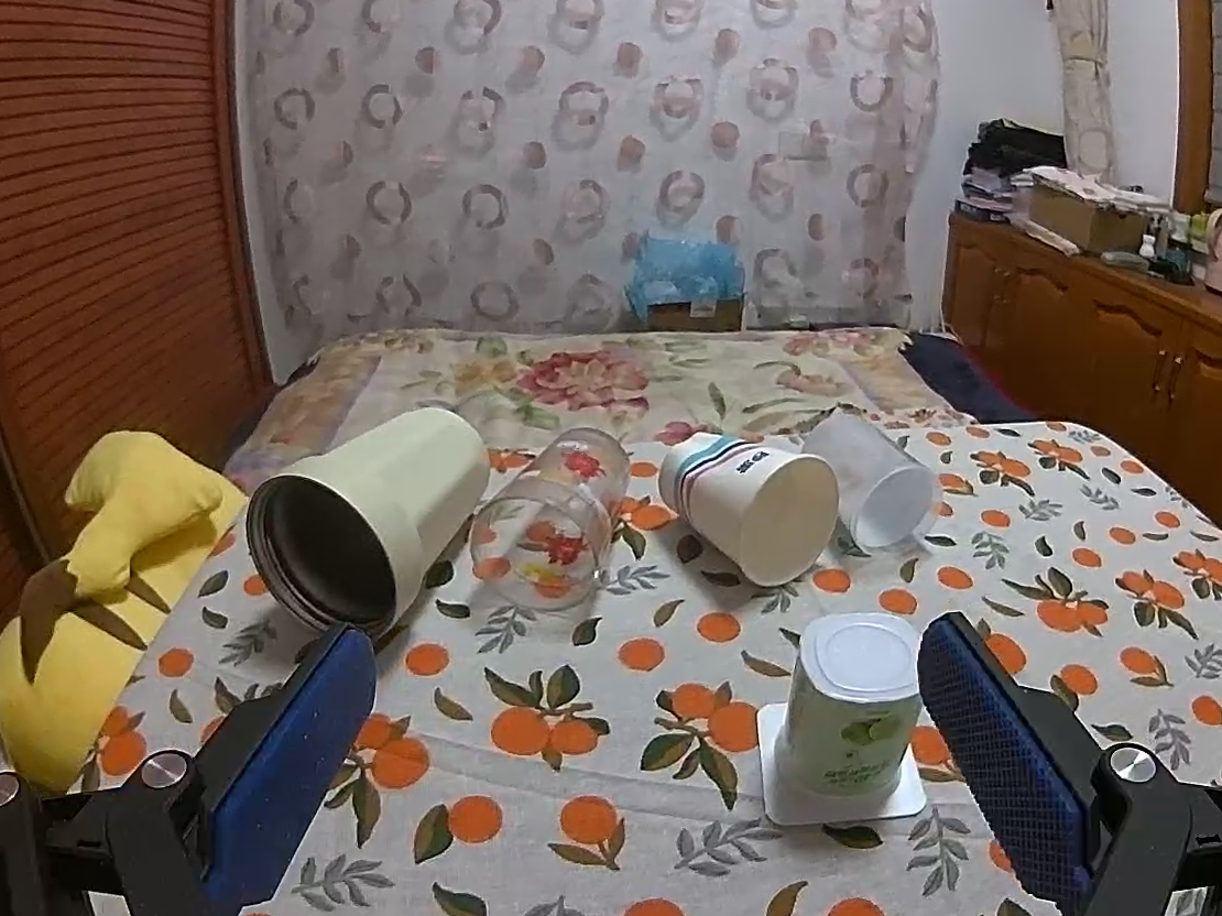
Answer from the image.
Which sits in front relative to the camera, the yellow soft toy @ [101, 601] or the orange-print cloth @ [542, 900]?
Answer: The orange-print cloth.
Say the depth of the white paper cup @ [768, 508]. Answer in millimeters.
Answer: 329 millimeters.
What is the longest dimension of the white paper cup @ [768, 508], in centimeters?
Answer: 10 centimeters.
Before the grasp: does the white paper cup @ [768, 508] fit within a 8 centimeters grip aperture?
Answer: Yep.
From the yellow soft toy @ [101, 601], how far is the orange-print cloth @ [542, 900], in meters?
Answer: 0.48 meters.
